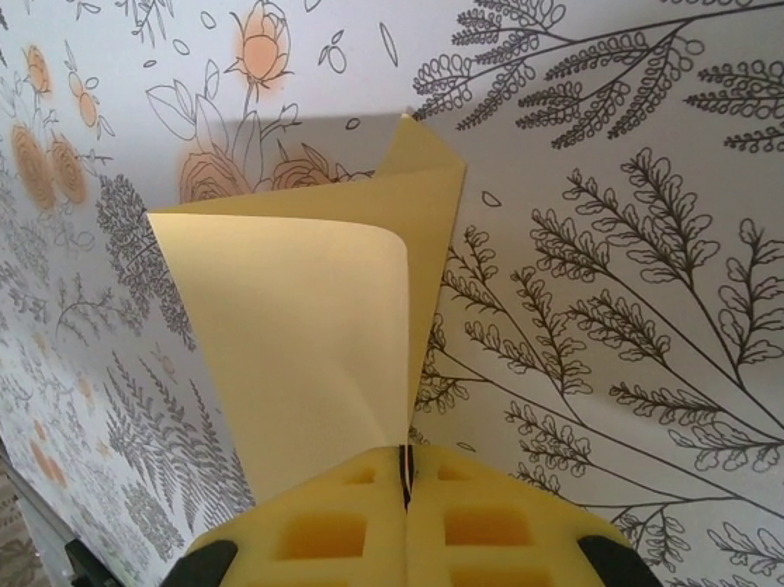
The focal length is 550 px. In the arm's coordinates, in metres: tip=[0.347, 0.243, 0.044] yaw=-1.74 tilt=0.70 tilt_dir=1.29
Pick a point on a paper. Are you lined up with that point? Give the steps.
Paper: at (298, 323)
Spot straight below the gripper: (501, 389)
Error right in the image ≈ -0.055 m
Error up in the image ≈ 0.002 m
Image right, in the arm's axes = (cos(yaw), sin(yaw)) = (cos(-1.74), sin(-1.74)) = (-0.168, -0.986)
Image up, in the arm's axes = (-sin(yaw), cos(yaw)) = (0.986, -0.168)
Move = error right × image right + error up × image up = -0.055 × (-0.168, -0.986) + 0.002 × (0.986, -0.168) = (0.011, 0.054) m
New position = tip + move = (0.347, 0.243) + (0.011, 0.054) = (0.358, 0.297) m
Length of the move = √(0.011² + 0.054²) = 0.055 m
Lined up (within 0.02 m)? 0.055 ≥ 0.02, so no
